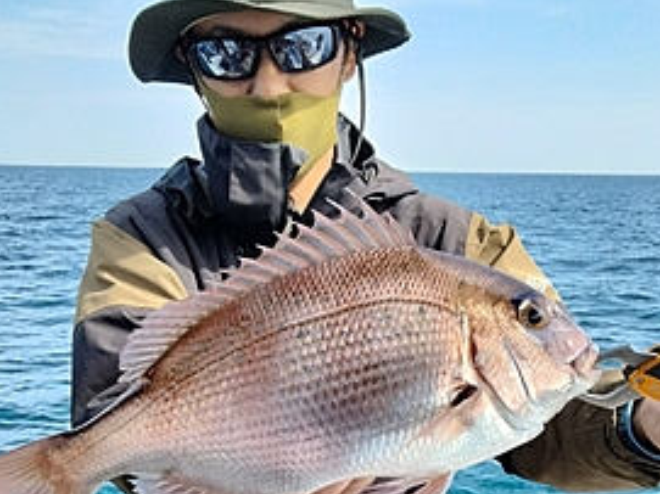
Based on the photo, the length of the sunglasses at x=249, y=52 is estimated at 0.15m.
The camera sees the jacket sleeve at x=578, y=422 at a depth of 1.52m.
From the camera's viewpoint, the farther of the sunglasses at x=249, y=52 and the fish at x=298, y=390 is the sunglasses.
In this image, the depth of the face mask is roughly 1.53m.
